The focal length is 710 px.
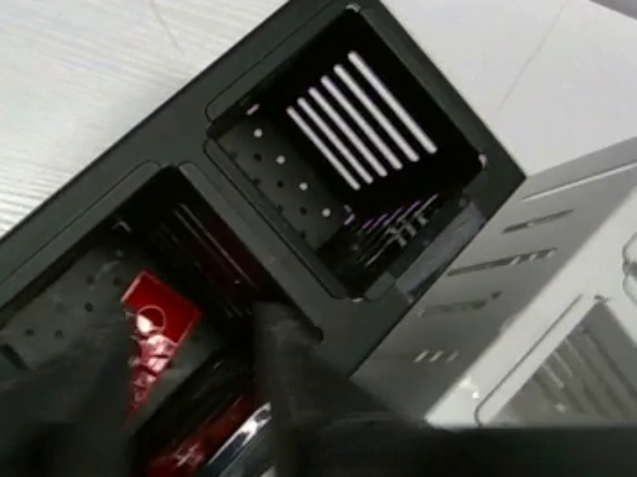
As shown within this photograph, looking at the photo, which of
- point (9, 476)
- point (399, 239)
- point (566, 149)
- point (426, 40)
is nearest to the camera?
point (9, 476)

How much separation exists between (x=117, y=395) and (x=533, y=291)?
0.195 meters

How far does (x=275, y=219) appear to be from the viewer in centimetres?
22.9

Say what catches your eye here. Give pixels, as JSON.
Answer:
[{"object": "white container", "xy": [630, 269]}, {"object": "black container", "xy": [253, 99]}]

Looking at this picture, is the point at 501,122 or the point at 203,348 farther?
the point at 501,122

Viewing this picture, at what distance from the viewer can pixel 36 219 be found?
0.198 metres

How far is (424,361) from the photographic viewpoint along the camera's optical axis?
28.5cm

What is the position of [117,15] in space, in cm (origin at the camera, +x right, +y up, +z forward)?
(-10.4, 11.6, 35.4)

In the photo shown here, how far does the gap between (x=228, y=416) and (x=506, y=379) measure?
3.86 inches

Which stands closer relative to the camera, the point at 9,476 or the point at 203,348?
the point at 9,476

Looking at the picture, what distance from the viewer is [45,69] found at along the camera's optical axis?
0.334m

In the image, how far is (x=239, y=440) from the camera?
0.701 ft

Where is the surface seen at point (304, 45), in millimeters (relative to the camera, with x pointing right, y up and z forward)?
(-5, 67, 246)

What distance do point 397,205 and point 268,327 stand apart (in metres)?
0.194

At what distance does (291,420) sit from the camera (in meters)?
0.085

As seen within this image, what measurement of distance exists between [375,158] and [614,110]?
0.237 metres

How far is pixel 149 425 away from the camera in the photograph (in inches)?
11.30

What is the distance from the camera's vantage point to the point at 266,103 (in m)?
0.340
